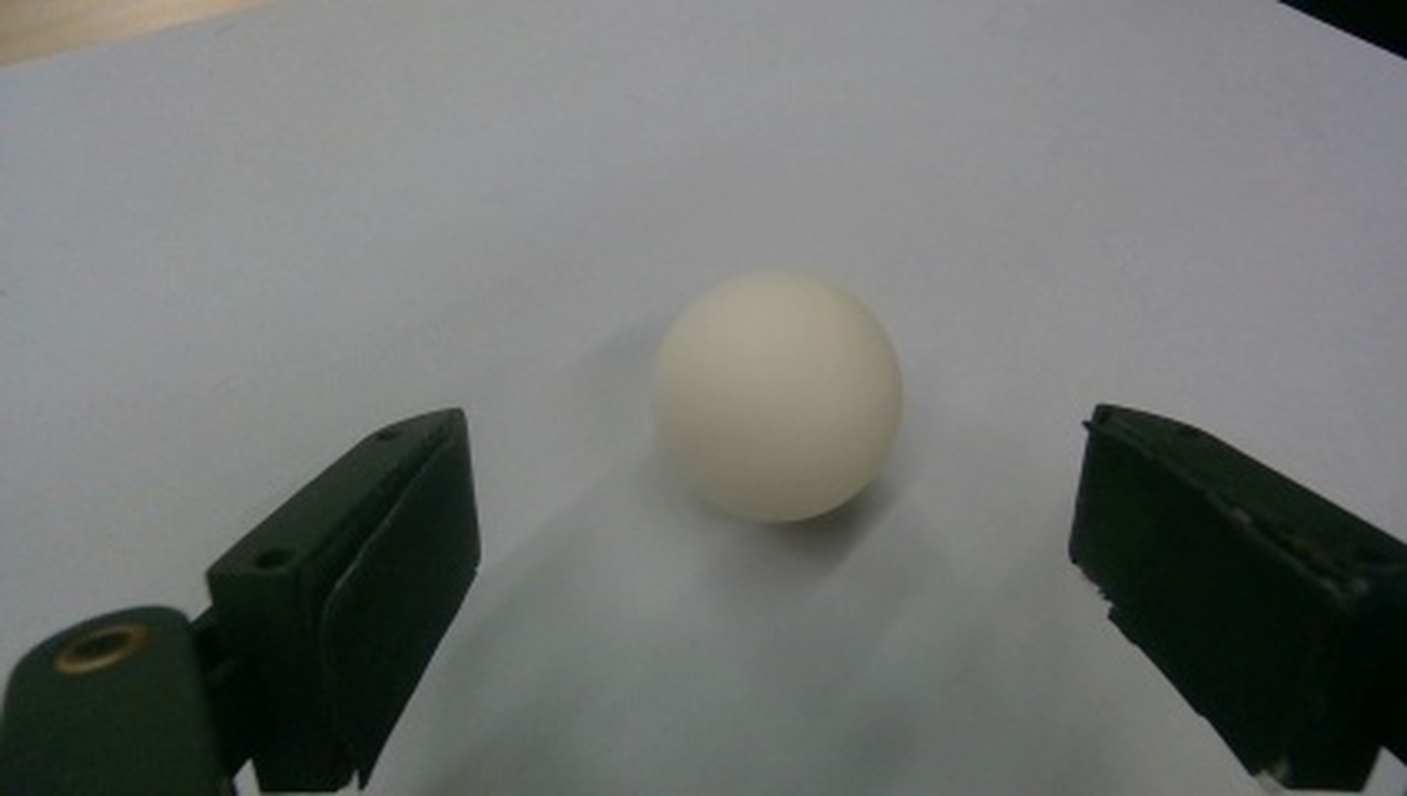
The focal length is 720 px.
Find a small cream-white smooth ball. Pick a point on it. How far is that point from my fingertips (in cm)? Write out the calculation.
Where the fingertips would meet: pixel (765, 446), depth ≈ 11.4 cm
Small cream-white smooth ball: pixel (778, 386), depth ≈ 10.1 cm
Forward = object depth − fingertip depth = 10.1 − 11.4 = -1.3 cm
Right of the fingertips ≈ 0.1 cm
Down from the fingertips ≈ -0.9 cm
Distance = √(forward² + right² + down²) = √((-1.3)² + 0.1² + (-0.9)²) = 1.6 cm
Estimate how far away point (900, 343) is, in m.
0.154
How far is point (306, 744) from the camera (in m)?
0.063
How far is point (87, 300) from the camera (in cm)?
13.9
